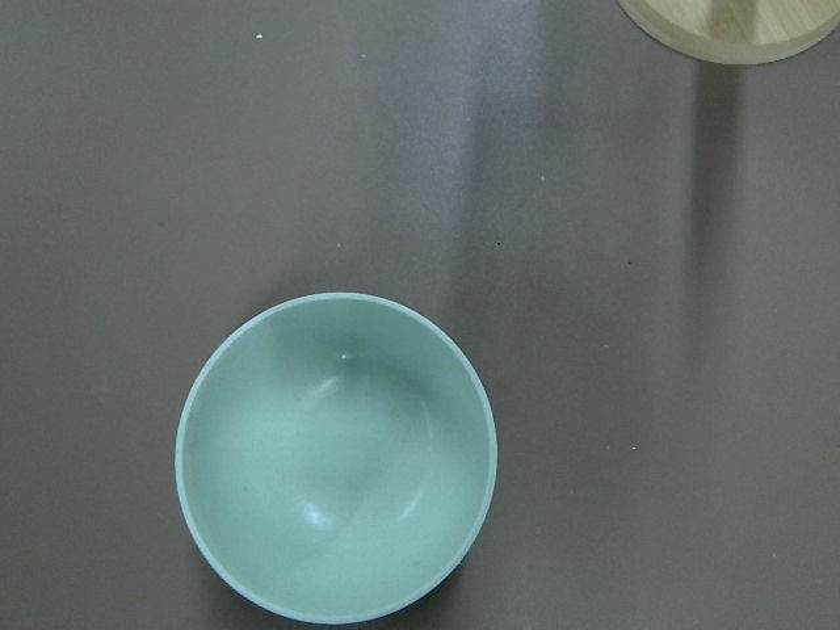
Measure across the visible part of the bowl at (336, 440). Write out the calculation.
Actual size ~ 13.4 cm
Opposite edges: (175, 458), (495, 458)
Apparent size = 495 - 175 = 320 px
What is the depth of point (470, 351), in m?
0.317
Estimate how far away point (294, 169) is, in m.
0.336
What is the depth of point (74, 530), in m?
0.305
